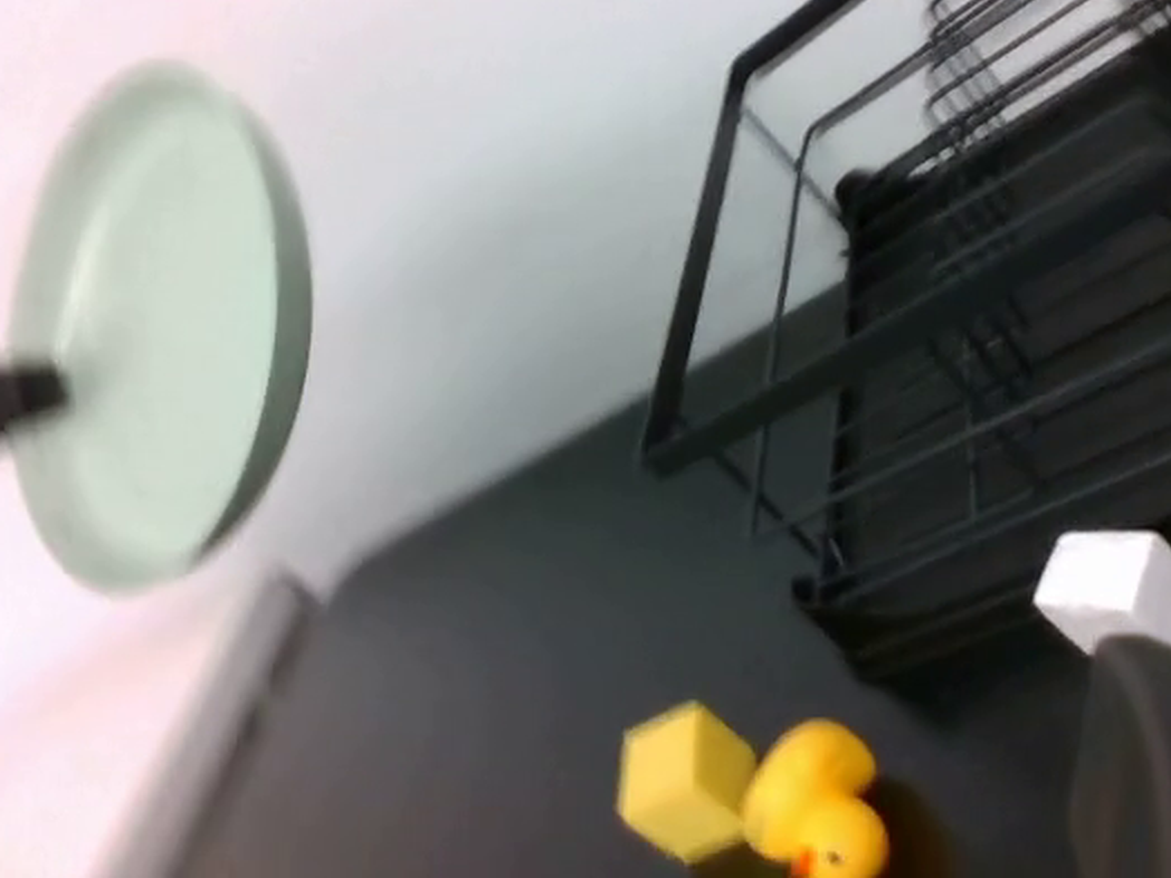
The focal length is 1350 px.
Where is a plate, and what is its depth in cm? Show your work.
Pixel: (164, 284)
Endpoints: (156, 580), (166, 64)
Size in the image = sqrt((166 - 156)**2 + (580 - 64)**2) = 516 px
Physical size ~ 17.7 cm
Distance = focal length * physical size / size in the image = 1350 * 17.7 / 516 = 46.3 cm
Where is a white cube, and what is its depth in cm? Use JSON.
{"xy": [1107, 581], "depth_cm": 41.2}
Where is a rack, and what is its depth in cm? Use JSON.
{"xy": [1102, 280], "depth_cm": 51.8}
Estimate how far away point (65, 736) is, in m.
1.01
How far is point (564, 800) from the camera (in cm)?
55.3
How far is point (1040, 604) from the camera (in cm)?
42.6
